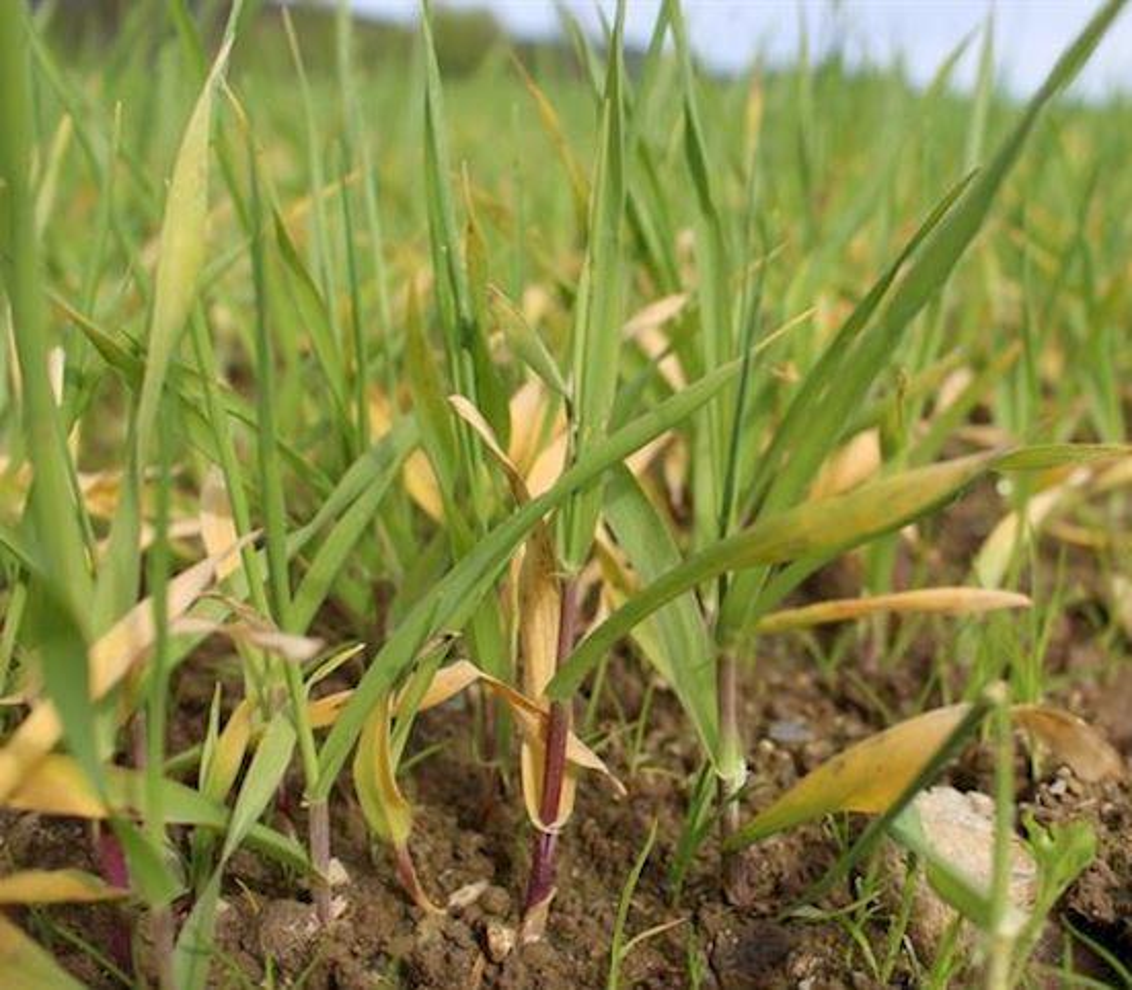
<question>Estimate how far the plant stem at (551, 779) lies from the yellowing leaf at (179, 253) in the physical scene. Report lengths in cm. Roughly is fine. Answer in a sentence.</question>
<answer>The direct distance between the yellowing leaf at (179, 253) and the plant stem at (551, 779) works out to 11 cm.</answer>
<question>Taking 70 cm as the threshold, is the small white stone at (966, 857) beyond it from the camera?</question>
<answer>nope</answer>
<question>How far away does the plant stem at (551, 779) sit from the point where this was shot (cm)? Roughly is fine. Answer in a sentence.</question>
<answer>The plant stem at (551, 779) has a depth from the camera of 37 cm.</answer>
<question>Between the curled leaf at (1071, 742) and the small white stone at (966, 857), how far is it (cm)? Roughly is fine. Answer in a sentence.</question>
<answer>As the crow flies, the small white stone at (966, 857) to the curled leaf at (1071, 742) is 3 cm.</answer>
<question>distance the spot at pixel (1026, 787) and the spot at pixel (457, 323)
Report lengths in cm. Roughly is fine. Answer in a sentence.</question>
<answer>The distance from the spot at pixel (1026, 787) to the spot at pixel (457, 323) is 14 cm.</answer>
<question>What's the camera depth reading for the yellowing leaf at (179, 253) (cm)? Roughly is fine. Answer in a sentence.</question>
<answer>The yellowing leaf at (179, 253) has a depth from the camera of 34 cm.</answer>
